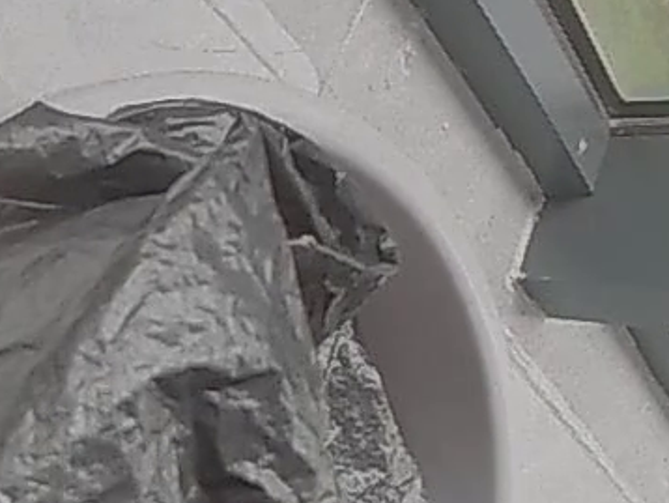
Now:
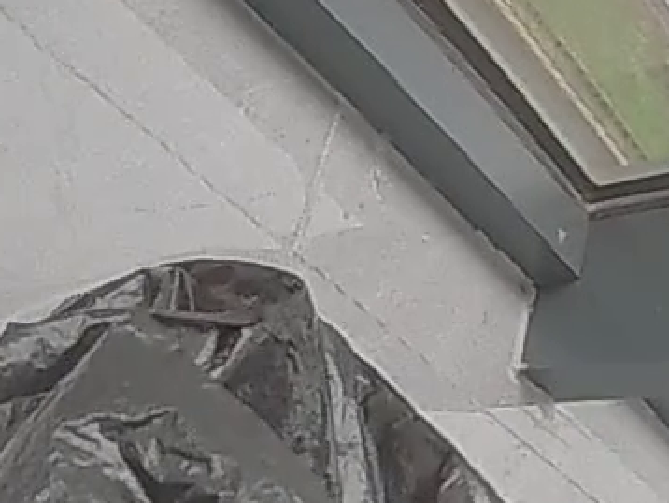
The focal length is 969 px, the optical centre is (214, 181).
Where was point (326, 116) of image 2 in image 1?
out of view
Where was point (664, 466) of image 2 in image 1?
[634, 399]
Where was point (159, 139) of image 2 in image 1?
out of view
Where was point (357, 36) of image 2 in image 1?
out of view
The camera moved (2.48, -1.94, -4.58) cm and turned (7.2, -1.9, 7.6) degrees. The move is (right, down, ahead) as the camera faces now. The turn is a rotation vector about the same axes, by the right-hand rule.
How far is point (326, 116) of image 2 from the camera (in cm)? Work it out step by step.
In image 1: out of view, so can't triangulate
Depth by eye ≈ 64.9 cm
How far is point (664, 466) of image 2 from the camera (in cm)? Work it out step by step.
In image 1: (634, 399)
Lens distortion: too large to triangulate
Depth by eye ≈ 91.4 cm
